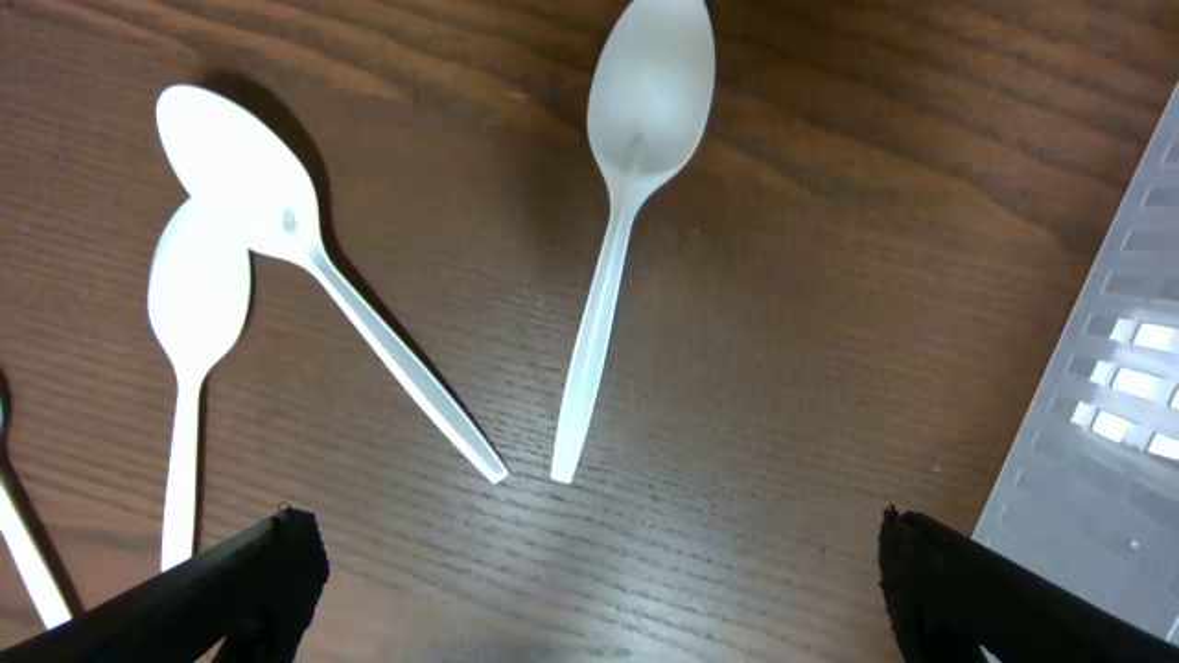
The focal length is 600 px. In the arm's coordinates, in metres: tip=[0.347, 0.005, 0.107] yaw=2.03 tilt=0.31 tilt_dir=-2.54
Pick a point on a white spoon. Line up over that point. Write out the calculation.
White spoon: at (198, 286)
Going straight down, the gripper lands at: (607, 379)
Error right in the image ≈ -0.147 m
Error up in the image ≈ 0.032 m
Image right, in the arm's axes = (cos(yaw), sin(yaw)) = (cos(2.03), sin(2.03)) = (-0.443, 0.896)
Image up, in the arm's axes = (-sin(yaw), cos(yaw)) = (-0.896, -0.443)
Move = error right × image right + error up × image up = -0.147 × (-0.443, 0.896) + 0.032 × (-0.896, -0.443) = (0.036, -0.146) m
Target = tip + move = (0.347, 0.005) + (0.036, -0.146) = (0.383, -0.141) m
Length of the move = √(0.036² + (-0.146)²) = 0.150 m
Already lined up (within 0.02 m)? 0.150 ≥ 0.02, so no
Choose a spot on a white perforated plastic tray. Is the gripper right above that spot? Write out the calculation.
White perforated plastic tray: at (1078, 518)
Going straight down, the gripper lands at: (607, 379)
Error right in the image ≈ 0.140 m
Error up in the image ≈ -0.030 m
Image right, in the arm's axes = (cos(yaw), sin(yaw)) = (cos(2.03), sin(2.03)) = (-0.443, 0.896)
Image up, in the arm's axes = (-sin(yaw), cos(yaw)) = (-0.896, -0.443)
Move = error right × image right + error up × image up = 0.140 × (-0.443, 0.896) + (-0.030) × (-0.896, -0.443) = (-0.035, 0.139) m
Target = tip + move = (0.347, 0.005) + (-0.035, 0.139) = (0.312, 0.144) m
Length of the move = √((-0.035)² + 0.139²) = 0.143 m
Lined up (within 0.02 m)? 0.143 ≥ 0.02, so no
